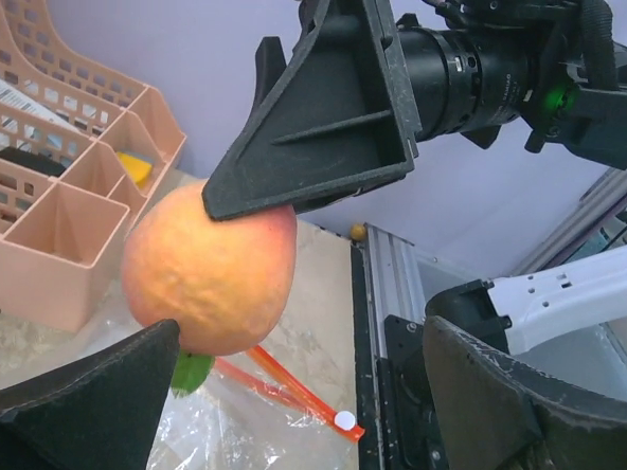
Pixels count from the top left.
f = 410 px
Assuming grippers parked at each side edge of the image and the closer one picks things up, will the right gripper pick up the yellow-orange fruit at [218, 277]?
No.
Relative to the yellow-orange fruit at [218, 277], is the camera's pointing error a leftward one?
No.
